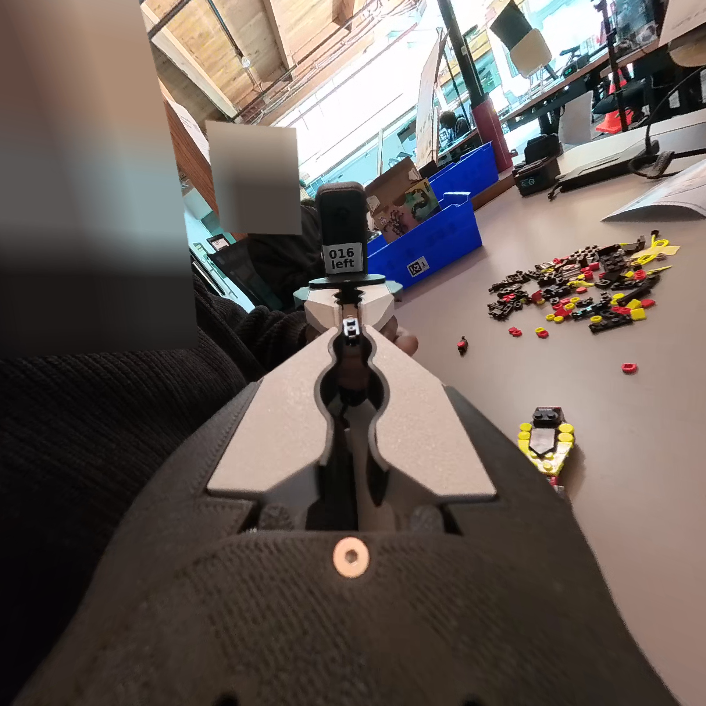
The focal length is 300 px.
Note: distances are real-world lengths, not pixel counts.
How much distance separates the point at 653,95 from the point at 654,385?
270.3 cm

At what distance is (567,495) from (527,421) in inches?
2.76

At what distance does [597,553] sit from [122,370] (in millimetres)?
301

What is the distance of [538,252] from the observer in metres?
0.45

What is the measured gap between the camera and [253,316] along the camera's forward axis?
1.478 feet

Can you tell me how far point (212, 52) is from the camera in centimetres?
384.3

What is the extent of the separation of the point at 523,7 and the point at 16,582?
687.4 centimetres

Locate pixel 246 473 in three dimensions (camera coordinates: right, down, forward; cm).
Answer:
(-2.4, 2.7, 6.7)

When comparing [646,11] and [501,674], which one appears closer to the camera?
[501,674]

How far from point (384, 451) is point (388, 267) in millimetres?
590

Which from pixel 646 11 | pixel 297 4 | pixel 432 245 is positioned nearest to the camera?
pixel 432 245

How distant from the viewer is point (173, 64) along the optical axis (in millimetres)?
3603

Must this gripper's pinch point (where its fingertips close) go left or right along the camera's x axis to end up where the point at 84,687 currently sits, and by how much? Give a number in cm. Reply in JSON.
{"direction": "left", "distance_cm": 3.4}

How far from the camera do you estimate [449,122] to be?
385.8 cm

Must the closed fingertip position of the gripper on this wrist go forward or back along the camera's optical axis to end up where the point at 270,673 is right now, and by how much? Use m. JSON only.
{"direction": "back", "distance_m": 0.114}

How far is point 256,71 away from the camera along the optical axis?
15.515ft

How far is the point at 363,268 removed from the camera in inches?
11.91

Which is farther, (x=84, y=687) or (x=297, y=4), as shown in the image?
(x=297, y=4)

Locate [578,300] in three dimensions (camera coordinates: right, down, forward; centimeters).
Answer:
(23.2, -5.4, 30.4)

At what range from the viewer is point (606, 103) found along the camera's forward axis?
2120mm

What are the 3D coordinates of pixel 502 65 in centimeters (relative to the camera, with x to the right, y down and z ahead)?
(208.7, -402.8, 414.7)

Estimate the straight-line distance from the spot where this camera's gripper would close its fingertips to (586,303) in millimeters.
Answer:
277

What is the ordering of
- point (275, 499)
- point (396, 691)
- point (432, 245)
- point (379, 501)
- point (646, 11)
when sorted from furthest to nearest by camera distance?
1. point (646, 11)
2. point (432, 245)
3. point (379, 501)
4. point (275, 499)
5. point (396, 691)

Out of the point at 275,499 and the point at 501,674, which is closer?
the point at 501,674

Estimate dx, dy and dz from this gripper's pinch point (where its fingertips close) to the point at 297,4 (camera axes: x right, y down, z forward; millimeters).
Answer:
(-747, -4686, 3848)

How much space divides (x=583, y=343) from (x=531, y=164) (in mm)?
611

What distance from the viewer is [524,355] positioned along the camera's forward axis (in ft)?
0.95
